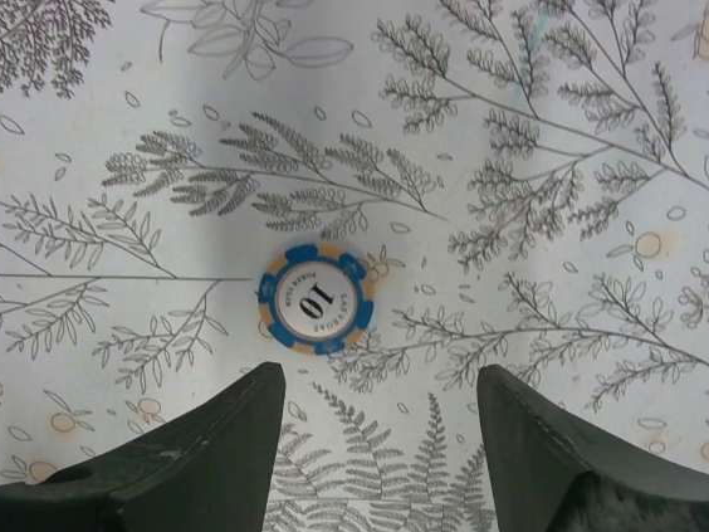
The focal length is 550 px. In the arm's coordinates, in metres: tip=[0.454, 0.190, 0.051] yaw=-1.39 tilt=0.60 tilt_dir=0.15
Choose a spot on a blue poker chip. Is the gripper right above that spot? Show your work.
Blue poker chip: at (316, 286)
Going straight down, the gripper lands at: (377, 325)
Gap right in the image ~ -0.022 m
Gap up in the image ~ 0.015 m
Image right, in the arm's axes = (cos(yaw), sin(yaw)) = (cos(-1.39), sin(-1.39)) = (0.180, -0.984)
Image up, in the arm's axes = (-sin(yaw), cos(yaw)) = (0.984, 0.180)
Move = gap right * image right + gap up * image up = -0.022 * (0.180, -0.984) + 0.015 * (0.984, 0.180) = (0.011, 0.024) m
New position = tip + move = (0.454, 0.190) + (0.011, 0.024) = (0.465, 0.214) m
Distance to move = sqrt(0.011**2 + 0.024**2) = 0.026 m
Lined up (within 0.02 m)? 0.026 >= 0.02, so no
